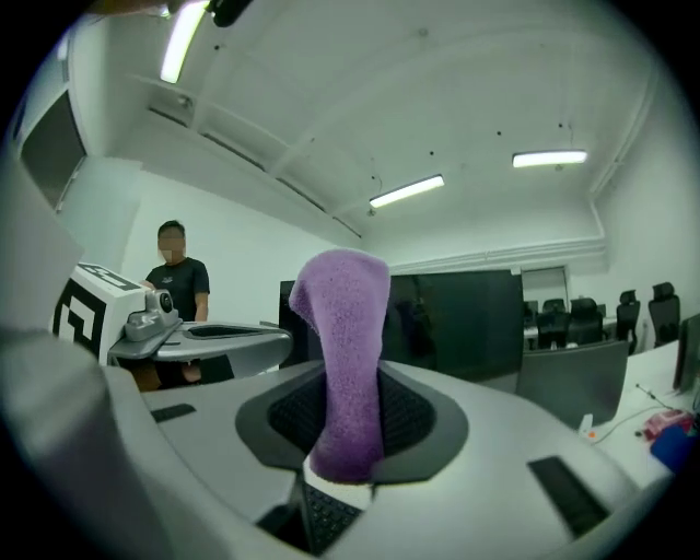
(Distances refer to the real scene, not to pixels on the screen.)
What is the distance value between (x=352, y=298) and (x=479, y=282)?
32.3 centimetres

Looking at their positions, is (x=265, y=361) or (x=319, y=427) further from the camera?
(x=265, y=361)

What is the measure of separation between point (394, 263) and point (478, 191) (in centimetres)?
230.0

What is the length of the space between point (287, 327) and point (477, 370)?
1.584 ft

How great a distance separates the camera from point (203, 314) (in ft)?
2.88

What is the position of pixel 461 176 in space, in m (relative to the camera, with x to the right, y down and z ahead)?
(1.899, -1.832, 2.323)

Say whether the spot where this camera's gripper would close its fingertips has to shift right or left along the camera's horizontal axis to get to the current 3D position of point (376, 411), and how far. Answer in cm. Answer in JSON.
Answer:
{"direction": "right", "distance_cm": 2.2}

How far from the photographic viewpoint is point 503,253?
7.314ft

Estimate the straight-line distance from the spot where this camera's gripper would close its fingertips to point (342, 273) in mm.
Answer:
57

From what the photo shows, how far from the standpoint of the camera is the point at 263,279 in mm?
2281

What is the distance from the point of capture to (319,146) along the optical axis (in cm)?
218.0

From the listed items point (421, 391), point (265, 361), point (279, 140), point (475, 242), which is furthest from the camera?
point (475, 242)

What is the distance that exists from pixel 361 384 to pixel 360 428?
30 mm

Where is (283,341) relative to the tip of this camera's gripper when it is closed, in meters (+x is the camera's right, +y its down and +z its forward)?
(-0.051, -0.002, 0.022)

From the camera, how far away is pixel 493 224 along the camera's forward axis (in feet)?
7.83

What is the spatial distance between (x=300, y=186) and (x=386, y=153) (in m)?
1.81

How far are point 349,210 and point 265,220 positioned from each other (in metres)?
1.97

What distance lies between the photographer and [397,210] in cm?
348.3

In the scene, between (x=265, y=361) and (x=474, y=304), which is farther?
(x=474, y=304)

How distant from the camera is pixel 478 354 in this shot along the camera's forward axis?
0.892 feet

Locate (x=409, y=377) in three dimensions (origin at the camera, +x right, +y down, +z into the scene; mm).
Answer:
(29, 51, 77)

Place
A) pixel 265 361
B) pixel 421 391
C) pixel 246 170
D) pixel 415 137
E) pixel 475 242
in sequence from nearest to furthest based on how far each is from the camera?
pixel 421 391 → pixel 265 361 → pixel 415 137 → pixel 246 170 → pixel 475 242

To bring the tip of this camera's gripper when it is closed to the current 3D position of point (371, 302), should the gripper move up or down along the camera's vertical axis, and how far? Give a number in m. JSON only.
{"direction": "up", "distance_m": 0.039}

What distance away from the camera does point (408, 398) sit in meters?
0.07

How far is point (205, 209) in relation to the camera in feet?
5.60

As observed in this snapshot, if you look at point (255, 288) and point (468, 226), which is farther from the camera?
point (468, 226)

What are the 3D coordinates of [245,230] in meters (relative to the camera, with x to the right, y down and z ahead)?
(-1.599, -0.752, 2.157)
